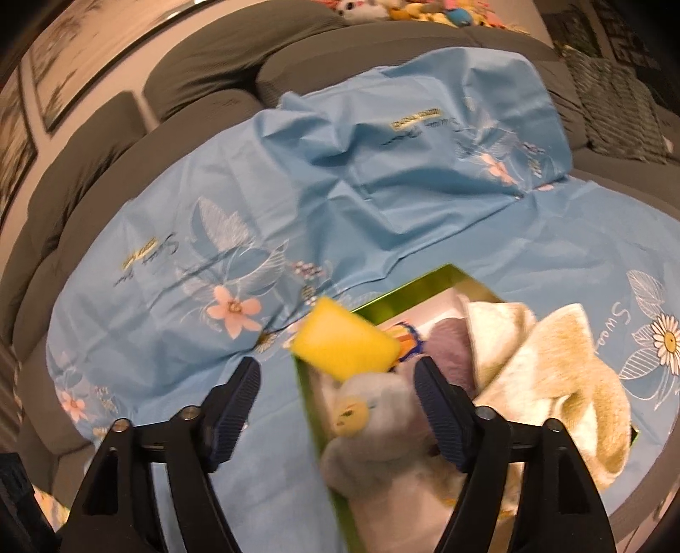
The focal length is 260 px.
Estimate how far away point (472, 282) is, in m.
0.244
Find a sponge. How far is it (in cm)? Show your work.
Pixel: (344, 340)
Opposite edges: (330, 375), (363, 317)
Size in pixels = sqrt((363 - 330)**2 + (375 - 317)**2) = 67 px
True size ~ 6.2 cm
Depth = focal length * true size / size in pixels = 260 * 6.2 / 67 = 24.1 cm
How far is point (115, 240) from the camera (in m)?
0.349
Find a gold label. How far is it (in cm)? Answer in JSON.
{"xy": [417, 116], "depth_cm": 33.2}
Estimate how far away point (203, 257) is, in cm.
35.7
